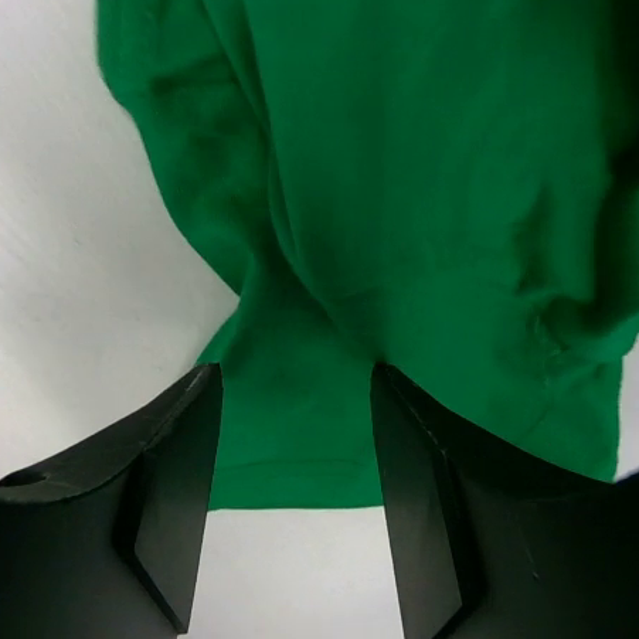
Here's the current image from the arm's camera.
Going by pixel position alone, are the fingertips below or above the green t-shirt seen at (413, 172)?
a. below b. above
a
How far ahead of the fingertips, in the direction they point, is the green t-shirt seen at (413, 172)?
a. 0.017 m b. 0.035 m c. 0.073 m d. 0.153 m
b
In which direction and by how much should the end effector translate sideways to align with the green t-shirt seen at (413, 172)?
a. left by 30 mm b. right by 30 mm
b
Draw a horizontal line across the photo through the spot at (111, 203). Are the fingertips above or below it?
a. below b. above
a
